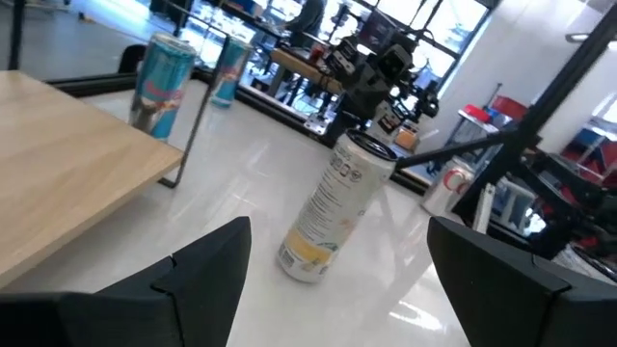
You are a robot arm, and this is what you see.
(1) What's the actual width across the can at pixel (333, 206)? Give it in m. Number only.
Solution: 0.052
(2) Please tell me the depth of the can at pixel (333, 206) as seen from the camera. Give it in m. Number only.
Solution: 0.284
